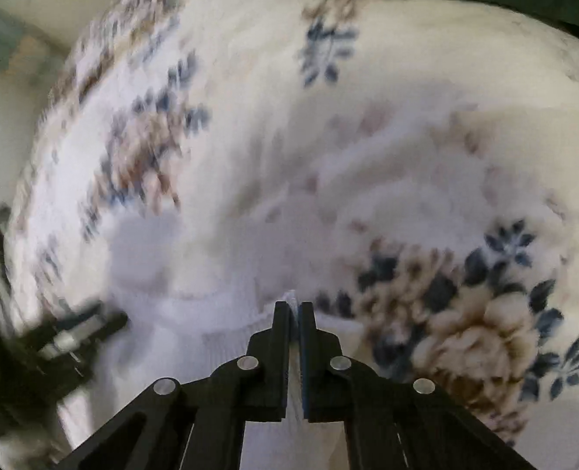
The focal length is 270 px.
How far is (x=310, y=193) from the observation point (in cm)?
13.5

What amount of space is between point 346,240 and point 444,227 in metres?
0.047

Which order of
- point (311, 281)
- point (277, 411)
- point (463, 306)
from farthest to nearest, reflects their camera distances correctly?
1. point (311, 281)
2. point (463, 306)
3. point (277, 411)

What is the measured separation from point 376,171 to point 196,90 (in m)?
0.156

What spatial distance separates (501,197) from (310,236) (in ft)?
0.319

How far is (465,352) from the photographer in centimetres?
9.1

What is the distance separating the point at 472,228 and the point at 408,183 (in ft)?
0.122

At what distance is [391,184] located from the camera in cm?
11.9

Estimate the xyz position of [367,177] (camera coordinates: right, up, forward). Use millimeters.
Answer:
(37, 28, 123)

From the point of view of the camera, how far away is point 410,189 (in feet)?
0.376

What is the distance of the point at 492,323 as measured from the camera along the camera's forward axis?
0.089m

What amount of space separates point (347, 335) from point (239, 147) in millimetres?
123

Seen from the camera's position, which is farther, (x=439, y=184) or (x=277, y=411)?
(x=439, y=184)

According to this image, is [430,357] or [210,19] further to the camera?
[210,19]

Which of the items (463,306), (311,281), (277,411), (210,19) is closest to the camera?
(277,411)

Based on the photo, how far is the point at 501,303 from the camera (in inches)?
3.48

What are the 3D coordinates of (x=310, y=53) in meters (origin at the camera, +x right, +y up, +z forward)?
(0.013, 0.118, 0.146)

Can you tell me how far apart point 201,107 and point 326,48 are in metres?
0.098

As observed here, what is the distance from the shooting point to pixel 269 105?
0.152m

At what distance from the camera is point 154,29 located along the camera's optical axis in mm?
247

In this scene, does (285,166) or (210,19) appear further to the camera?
(210,19)

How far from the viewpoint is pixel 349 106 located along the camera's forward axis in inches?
5.16

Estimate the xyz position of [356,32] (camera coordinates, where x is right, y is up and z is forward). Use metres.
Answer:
(0.044, 0.133, 0.135)
